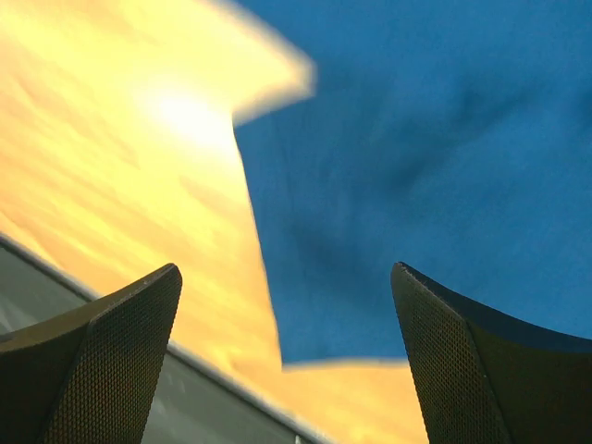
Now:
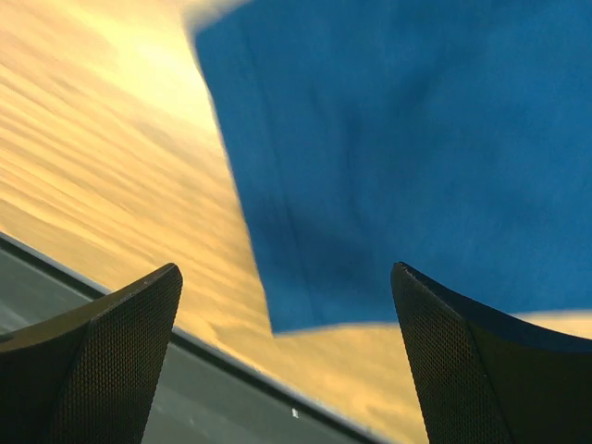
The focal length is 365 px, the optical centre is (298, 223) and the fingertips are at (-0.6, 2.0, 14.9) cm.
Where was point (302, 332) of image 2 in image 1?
[308, 366]
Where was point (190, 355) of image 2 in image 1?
[207, 383]
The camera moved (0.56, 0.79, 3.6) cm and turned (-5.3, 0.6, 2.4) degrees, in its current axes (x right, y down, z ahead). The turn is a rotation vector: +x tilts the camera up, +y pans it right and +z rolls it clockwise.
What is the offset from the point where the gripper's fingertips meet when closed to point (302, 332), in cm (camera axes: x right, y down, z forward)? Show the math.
In image 1: (308, 366)
Lens distortion: small
Corrected for the turn = (308, 366) rotated by (5.3, -0.6, -2.4) degrees = (309, 328)
Disparity in x = 309 - 302 = 7 px, too small to triangulate
Depth by eye ~ 20.8 cm
Right of the camera = (x - centre x) * depth / focal length = (302 - 298) * 20.8 / 365 = 0.2 cm
Down from the camera = (y - centre y) * depth / focal length = (332 - 223) * 20.8 / 365 = 6.2 cm
Offset = (right, down, depth) - fingertips = (0.2, 6.2, 20.8) - (-0.6, 2.0, 14.9) = (0.8, 4.2, 5.9) cm
Between the fingers? no
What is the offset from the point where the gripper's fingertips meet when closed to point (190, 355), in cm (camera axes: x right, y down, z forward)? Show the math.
In image 1: (207, 383)
Lens distortion: small
Corrected for the turn = (207, 383) rotated by (5.3, -0.6, -2.4) degrees = (212, 348)
Disparity in x = 212 - 190 = 22 px
Pixels from centre = 212 - 298 = -86 px
Depth = (focal length * move right - pixels from centre * move ahead) / disparity = (365 * 0.56 - (-86) * 3.6) / 22 = (204.4 - (-309.6)) / 22 = 514 / 22 = 23.4 cm
Right of the camera = (x - centre x) * depth / focal length = (190 - 298) * 23.4 / 365 = -6.9 cm
Down from the camera = (y - centre y) * depth / focal length = (355 - 223) * 23.4 / 365 = 8.5 cm
Offset = (right, down, depth) - fingertips = (-6.9, 8.5, 23.4) - (-0.6, 2.0, 14.9) = (-6.3, 6.5, 8.5) cm
Between the fingers? no
